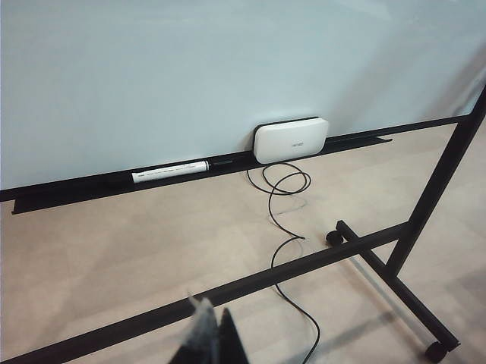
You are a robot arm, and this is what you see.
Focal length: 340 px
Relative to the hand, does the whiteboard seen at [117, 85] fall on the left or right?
left
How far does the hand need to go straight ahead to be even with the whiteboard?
33.9cm
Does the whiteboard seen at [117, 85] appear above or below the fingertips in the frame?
above
